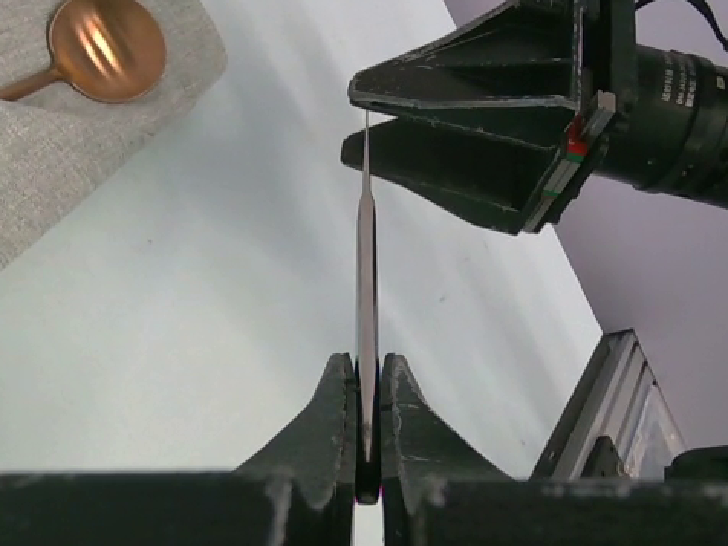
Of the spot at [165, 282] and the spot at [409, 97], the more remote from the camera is the spot at [165, 282].
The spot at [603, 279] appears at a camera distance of 735 millimeters.
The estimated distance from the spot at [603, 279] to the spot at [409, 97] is 604 millimeters.
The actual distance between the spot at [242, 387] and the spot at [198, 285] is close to 57 millimeters.
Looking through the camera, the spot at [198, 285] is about 303 millimeters away.
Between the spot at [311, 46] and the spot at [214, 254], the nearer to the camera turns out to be the spot at [214, 254].
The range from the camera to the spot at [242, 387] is 303 millimeters.
